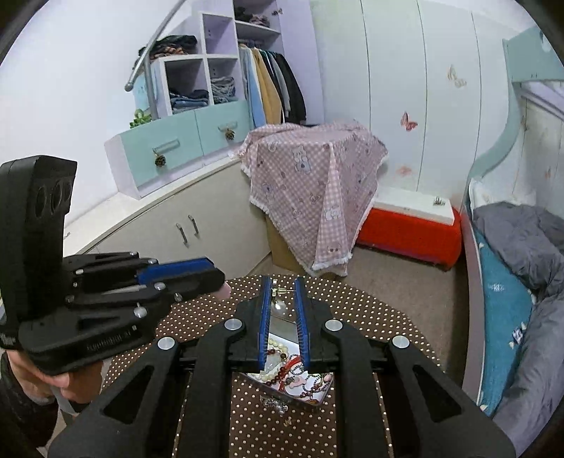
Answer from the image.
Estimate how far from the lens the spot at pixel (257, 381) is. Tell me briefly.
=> It's roughly 20.0 cm from the lens.
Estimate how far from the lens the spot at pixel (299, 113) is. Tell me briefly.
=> It's roughly 132.9 cm from the lens.
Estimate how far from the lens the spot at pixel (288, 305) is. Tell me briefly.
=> It's roughly 34.5 cm from the lens.
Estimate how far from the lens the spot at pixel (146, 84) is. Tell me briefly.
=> It's roughly 63.7 cm from the lens.
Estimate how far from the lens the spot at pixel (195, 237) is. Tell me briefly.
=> It's roughly 91.8 cm from the lens.
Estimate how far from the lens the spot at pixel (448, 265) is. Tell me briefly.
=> It's roughly 111.2 cm from the lens.
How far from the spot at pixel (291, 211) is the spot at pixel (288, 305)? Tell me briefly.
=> It's about 79.1 cm.
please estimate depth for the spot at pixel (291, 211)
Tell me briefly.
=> About 110.5 cm.
